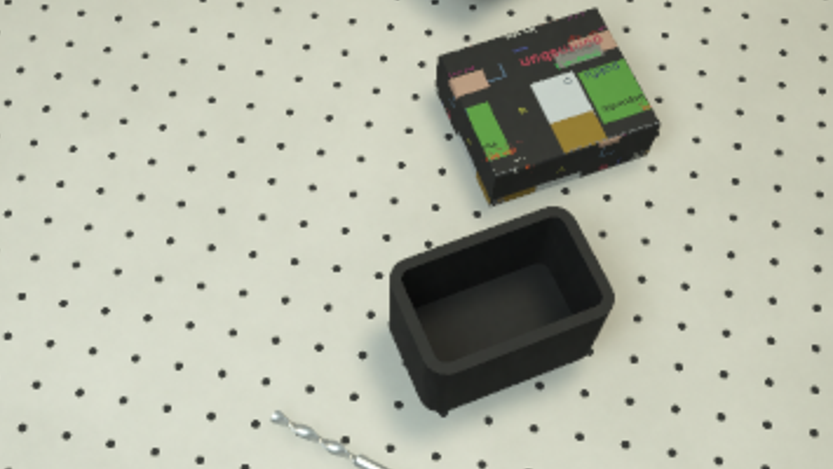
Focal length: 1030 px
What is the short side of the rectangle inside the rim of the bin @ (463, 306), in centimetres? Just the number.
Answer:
5
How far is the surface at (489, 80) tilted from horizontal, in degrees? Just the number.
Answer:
0
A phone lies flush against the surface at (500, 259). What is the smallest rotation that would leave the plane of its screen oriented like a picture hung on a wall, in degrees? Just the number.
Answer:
0
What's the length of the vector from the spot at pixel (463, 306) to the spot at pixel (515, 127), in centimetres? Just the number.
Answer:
9
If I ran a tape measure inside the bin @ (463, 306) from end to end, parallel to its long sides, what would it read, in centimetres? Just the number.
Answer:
8
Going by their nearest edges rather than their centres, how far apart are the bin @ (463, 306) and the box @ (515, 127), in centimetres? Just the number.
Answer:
3
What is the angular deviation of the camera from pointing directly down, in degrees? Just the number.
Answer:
27
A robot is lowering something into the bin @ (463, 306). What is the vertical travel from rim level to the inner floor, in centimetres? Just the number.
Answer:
5
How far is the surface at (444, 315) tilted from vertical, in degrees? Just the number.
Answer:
90
